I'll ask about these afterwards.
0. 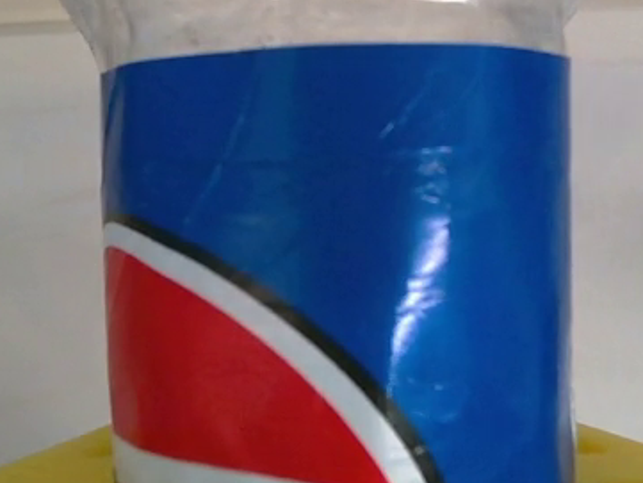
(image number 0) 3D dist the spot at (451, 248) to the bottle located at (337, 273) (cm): 1
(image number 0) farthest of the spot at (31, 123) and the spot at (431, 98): spot at (31, 123)
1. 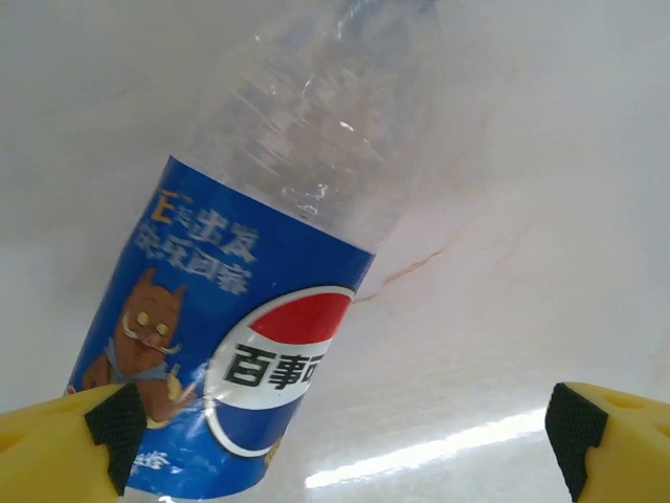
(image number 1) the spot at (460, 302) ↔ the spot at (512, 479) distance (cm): 8
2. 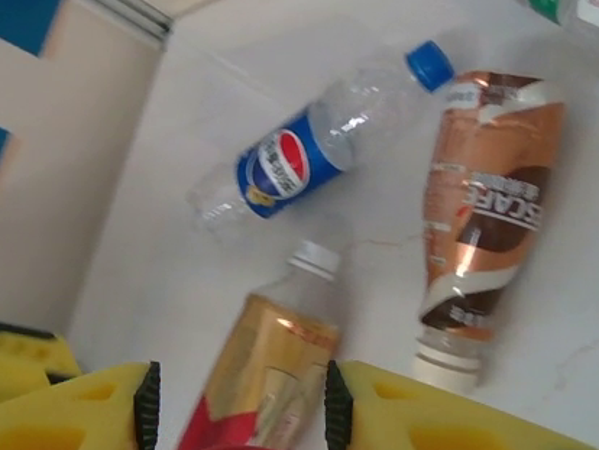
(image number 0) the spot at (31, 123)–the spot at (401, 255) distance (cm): 61
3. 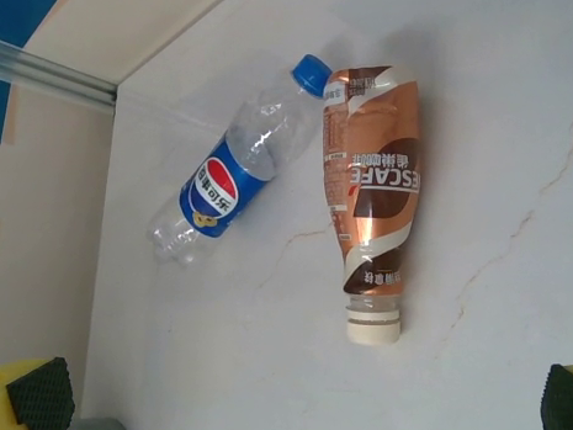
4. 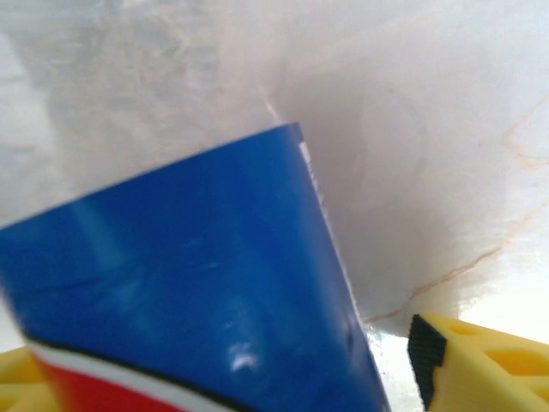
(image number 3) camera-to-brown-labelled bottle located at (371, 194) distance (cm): 27
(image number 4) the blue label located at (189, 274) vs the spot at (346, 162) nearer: blue label located at (189, 274)
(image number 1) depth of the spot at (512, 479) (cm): 17
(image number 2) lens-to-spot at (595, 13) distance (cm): 27
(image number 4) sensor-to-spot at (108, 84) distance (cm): 8
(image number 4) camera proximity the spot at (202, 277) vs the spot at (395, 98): spot at (202, 277)
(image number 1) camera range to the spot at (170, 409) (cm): 10
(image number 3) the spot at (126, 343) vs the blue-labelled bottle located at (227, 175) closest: blue-labelled bottle located at (227, 175)
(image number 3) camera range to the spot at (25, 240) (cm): 71
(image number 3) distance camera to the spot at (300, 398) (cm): 35
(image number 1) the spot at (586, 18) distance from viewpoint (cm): 15
